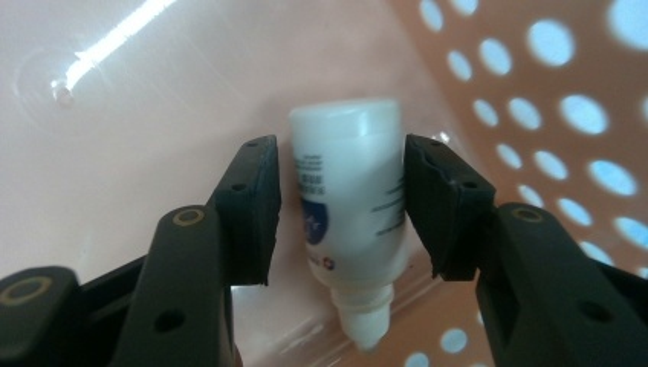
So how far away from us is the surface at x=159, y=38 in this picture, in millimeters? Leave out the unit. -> 99
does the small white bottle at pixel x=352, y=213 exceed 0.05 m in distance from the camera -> yep
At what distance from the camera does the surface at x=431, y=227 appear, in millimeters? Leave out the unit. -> 86
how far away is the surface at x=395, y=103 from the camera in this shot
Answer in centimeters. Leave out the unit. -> 9.1
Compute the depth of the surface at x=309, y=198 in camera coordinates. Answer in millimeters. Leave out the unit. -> 97
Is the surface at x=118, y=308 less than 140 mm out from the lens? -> yep
